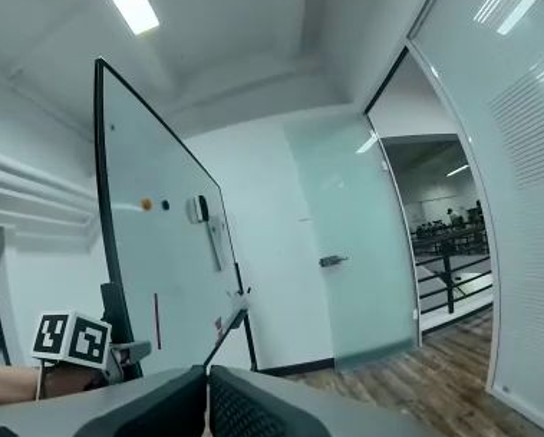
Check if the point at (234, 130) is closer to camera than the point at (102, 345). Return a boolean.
false
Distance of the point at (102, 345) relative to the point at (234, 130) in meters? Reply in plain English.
Roughly 2.3m in a straight line.
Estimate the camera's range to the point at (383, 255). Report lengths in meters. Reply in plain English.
Around 2.0m.
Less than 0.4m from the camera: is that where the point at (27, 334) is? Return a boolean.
false
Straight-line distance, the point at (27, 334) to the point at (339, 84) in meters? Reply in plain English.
That's roughly 4.0m.
